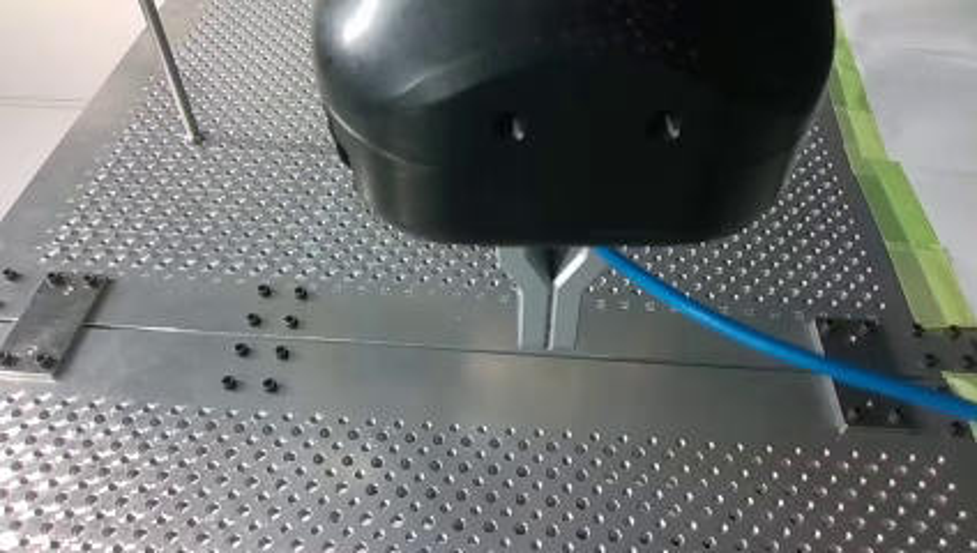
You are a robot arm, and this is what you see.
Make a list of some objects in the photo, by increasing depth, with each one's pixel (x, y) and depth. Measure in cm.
1. green tape: [925, 270], 60.5 cm
2. metal rod: [192, 132], 69.3 cm

